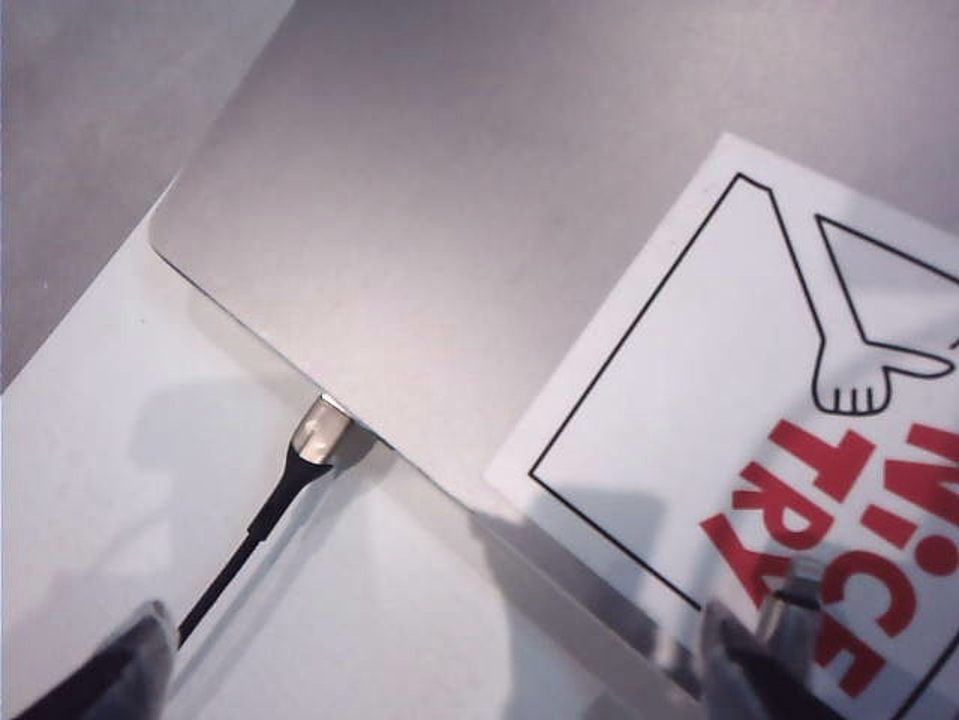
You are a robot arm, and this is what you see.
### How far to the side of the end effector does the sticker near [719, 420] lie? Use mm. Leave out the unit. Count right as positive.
54

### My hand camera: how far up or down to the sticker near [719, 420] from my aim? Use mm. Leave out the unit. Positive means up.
4

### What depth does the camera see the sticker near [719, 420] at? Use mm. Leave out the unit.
134

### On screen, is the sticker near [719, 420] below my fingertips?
no

